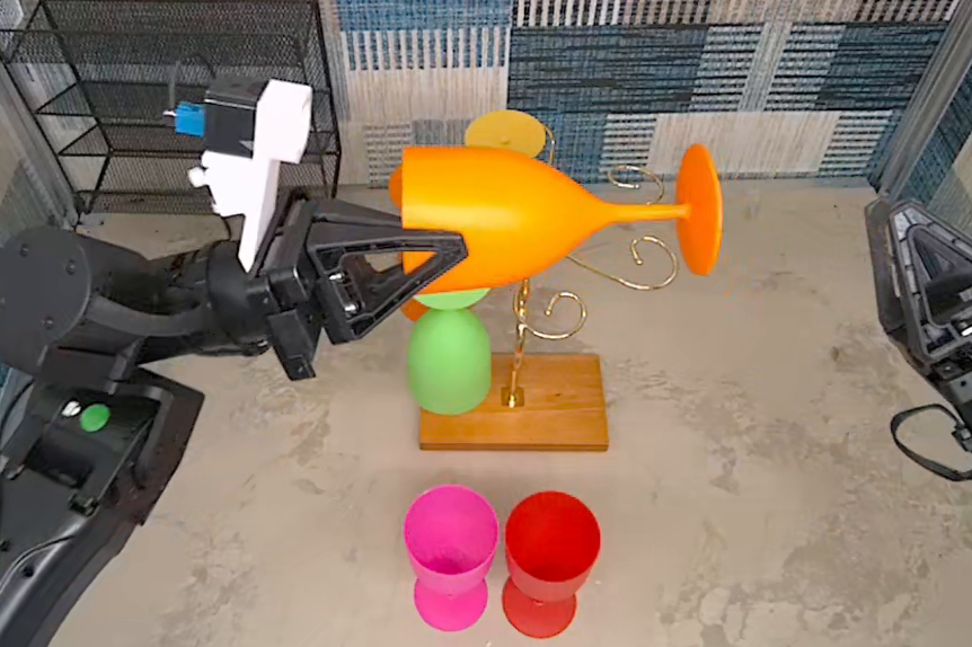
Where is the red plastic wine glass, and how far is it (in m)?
(553, 538), 0.780 m
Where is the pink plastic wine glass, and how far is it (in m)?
(451, 532), 0.816 m
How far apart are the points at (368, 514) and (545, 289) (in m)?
0.380
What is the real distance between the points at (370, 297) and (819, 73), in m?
0.903
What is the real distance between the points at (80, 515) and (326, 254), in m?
0.182
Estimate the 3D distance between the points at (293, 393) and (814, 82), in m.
0.799
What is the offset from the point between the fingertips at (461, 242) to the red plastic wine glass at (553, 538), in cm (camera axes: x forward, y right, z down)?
32.9, 8.9, 25.7
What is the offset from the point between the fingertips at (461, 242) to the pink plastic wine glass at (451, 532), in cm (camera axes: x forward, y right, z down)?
36.6, -0.4, 26.3
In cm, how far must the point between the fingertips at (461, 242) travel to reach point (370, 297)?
6.0
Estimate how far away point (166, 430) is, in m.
0.458
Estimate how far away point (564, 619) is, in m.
0.860
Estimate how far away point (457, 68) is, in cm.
112.8
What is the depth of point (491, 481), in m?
0.959
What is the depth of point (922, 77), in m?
1.128
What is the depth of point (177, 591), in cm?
87.6
